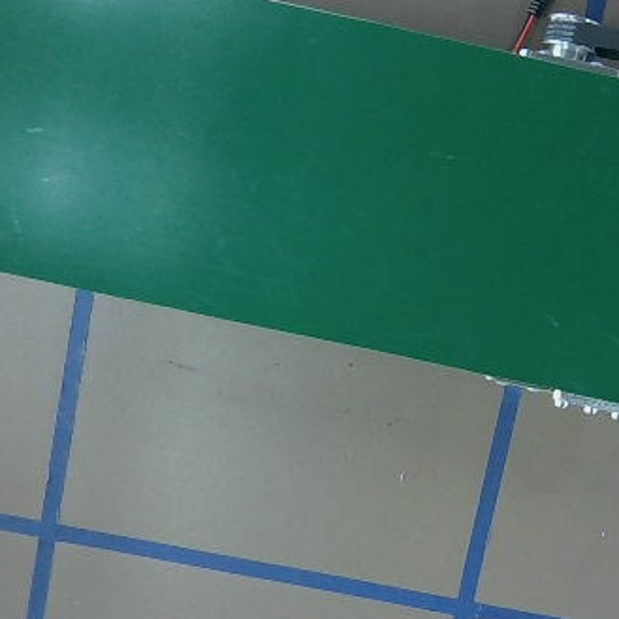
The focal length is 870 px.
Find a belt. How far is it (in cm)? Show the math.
Position in the image: (294, 168)
Opposite edges: (260, 325), (311, 9)
Apparent size = sqrt((311 - 260)^2 + (325 - 9)^2) = 320 px
Actual size: about 14.6 cm
Distance = focal length * actual size / apparent size = 870 * 14.6 / 320 = 39.7 cm
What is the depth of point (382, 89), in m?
0.398
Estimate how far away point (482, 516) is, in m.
0.500
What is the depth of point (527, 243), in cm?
40.7
